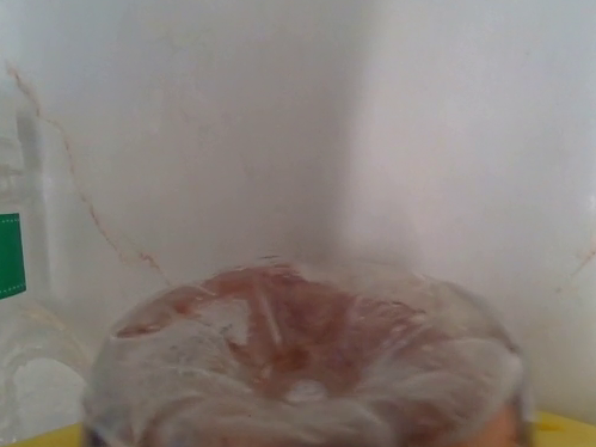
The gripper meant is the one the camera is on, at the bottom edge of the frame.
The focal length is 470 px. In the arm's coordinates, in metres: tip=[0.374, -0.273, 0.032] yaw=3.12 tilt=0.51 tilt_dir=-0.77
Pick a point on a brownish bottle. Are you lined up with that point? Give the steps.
Brownish bottle: pixel (302, 372)
Spot straight below the gripper: (339, 405)
Gap right in the image ≈ 0.000 m
Gap up in the image ≈ 0.014 m
Image right, in the arm's axes = (cos(yaw), sin(yaw)) = (cos(3.12), sin(3.12)) = (-1.000, 0.022)
Image up, in the arm's axes = (-sin(yaw), cos(yaw)) = (-0.022, -1.000)
Move = gap right × image right + gap up × image up = 0.000 × (-1.000, 0.022) + 0.014 × (-0.022, -1.000) = (0.000, -0.014) m
Goal = tip + move = (0.374, -0.273) + (0.000, -0.014) = (0.374, -0.287) m
Length of the move = √(0.000² + (-0.014)²) = 0.014 m
Lined up (within 0.02 m)? 0.014 < 0.02, so yes
